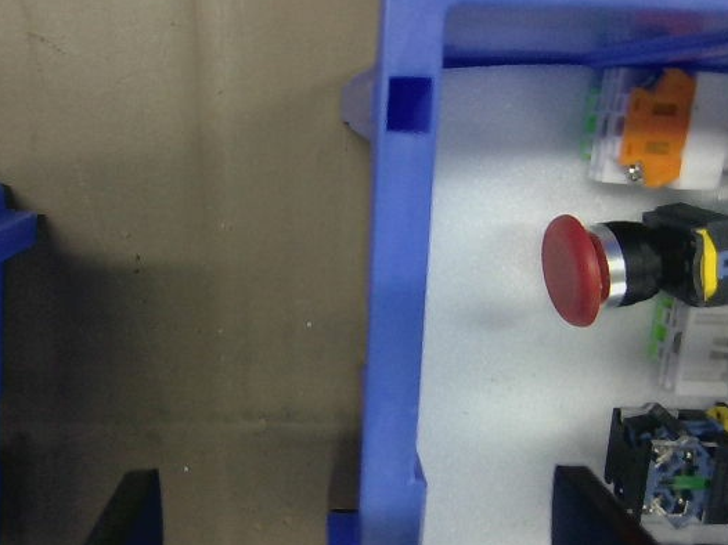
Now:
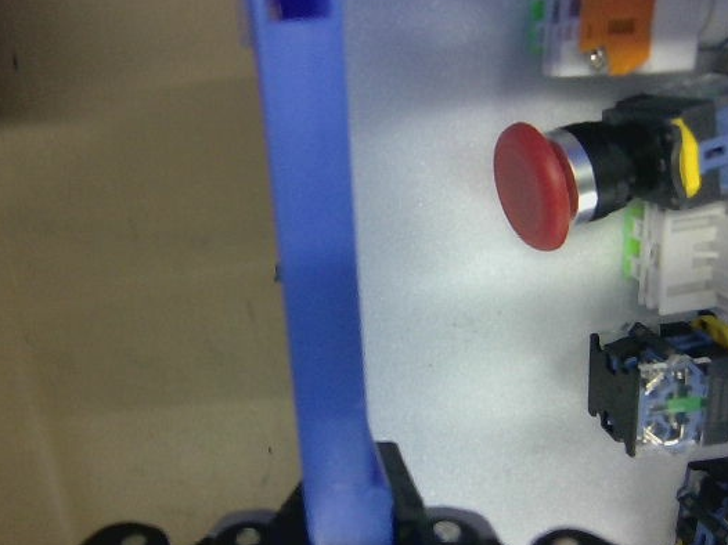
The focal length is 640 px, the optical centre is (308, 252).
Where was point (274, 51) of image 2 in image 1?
moved
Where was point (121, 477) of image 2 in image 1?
out of view
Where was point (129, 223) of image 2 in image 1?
out of view
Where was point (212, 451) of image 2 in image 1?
out of view
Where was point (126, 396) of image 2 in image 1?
out of view
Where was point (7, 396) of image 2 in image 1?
out of view
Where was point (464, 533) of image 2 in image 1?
on the gripper
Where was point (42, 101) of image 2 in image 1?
out of view
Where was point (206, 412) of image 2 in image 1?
out of view
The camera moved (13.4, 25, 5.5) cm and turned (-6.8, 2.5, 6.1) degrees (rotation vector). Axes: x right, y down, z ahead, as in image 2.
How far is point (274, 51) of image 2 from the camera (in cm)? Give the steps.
Same point in image 1: it moved, so can't triangulate
Depth by eye ~ 7.6 cm
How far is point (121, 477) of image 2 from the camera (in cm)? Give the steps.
Same point in image 1: out of view, so can't triangulate
Depth by eye ~ 35.8 cm
